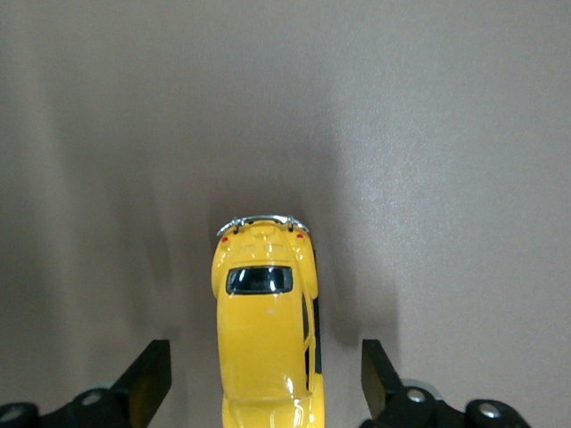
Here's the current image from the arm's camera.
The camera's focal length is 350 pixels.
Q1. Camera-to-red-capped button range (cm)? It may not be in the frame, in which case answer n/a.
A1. n/a

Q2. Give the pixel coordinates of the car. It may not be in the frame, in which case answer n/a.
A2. column 266, row 339

